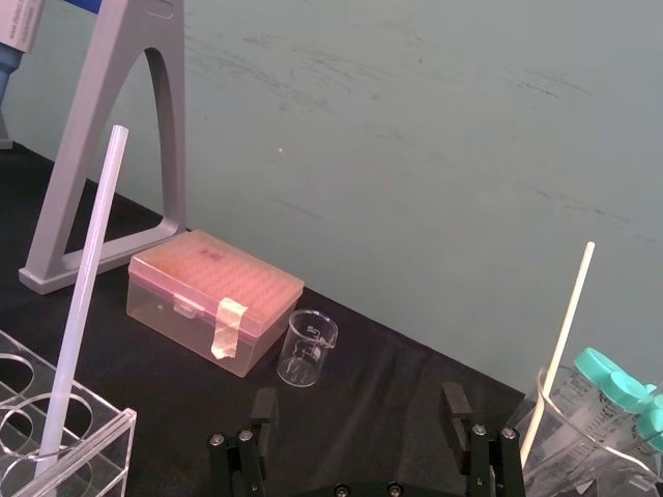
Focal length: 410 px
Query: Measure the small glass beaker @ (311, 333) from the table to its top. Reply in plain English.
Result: It stands 0.047m high.
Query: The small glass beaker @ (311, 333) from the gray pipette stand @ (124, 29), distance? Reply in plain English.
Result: My estimate is 0.260m.
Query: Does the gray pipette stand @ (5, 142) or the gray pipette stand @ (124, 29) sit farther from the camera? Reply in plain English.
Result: It would be the gray pipette stand @ (5, 142).
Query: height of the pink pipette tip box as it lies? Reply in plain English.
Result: It's 0.054m tall.
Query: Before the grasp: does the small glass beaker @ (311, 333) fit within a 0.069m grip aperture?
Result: Yes.
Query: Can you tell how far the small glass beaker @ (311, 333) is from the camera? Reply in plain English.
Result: Somewhere near 0.337m.
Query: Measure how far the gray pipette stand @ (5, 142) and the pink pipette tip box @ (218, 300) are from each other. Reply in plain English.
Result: I get 0.424m.
